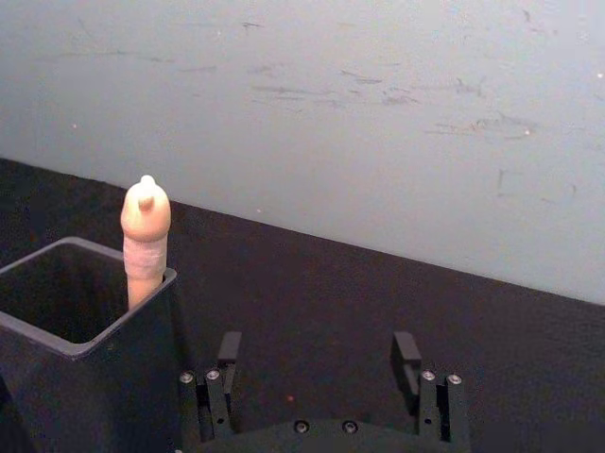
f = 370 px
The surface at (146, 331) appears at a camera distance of 142 millimeters.
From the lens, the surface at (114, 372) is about 132 millimeters away.
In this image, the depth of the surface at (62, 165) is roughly 550 millimeters.
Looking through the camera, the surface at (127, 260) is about 136 millimeters away.
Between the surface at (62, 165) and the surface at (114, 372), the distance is 527 millimeters.
